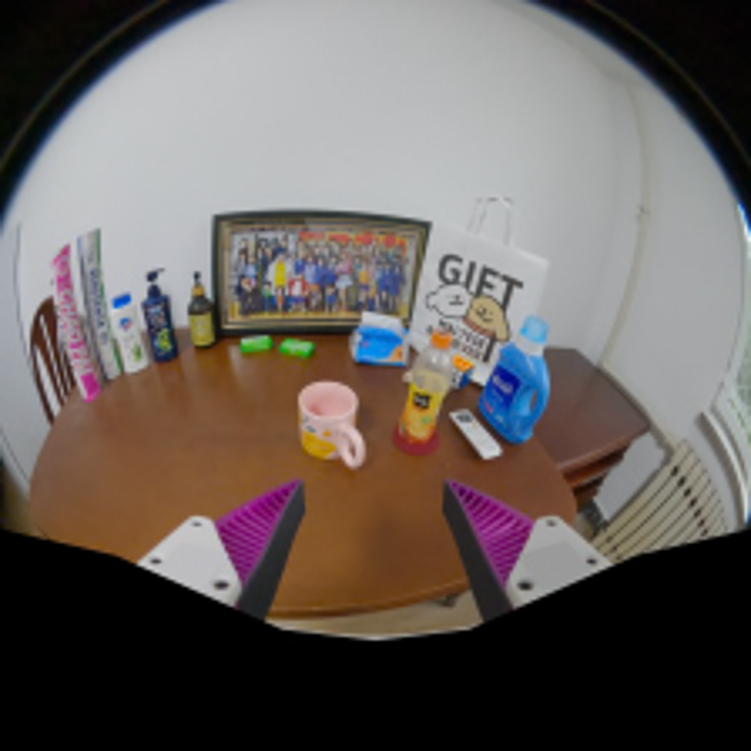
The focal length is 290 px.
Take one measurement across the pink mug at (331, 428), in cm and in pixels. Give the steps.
True span ~ 15.0 cm
Edges: (331, 383), (331, 457)
Span in the image = 457 - 383 = 74 px
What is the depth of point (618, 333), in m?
1.229
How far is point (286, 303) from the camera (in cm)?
93.8
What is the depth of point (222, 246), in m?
0.783
